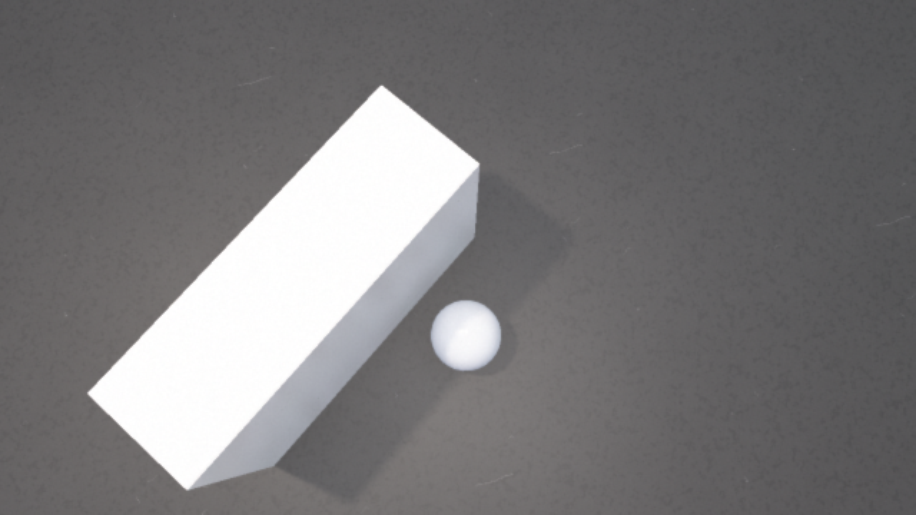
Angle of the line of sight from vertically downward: 13 deg
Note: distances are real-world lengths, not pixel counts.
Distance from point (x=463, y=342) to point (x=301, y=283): 115 millimetres
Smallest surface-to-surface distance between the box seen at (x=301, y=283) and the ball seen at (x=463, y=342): 17 millimetres
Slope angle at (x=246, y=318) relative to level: 0 deg
